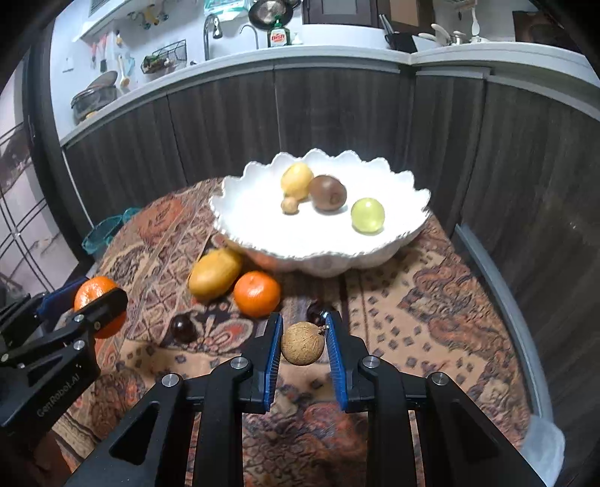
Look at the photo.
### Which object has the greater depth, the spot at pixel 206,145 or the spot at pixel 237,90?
The spot at pixel 206,145

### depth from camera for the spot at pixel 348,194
370 mm

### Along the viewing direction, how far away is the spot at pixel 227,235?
223 mm

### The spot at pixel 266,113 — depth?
639 mm

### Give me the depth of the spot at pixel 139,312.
219 mm

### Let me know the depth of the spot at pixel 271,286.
212 mm

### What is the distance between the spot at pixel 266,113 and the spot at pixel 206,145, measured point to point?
249 mm

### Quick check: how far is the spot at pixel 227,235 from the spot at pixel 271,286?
68 mm

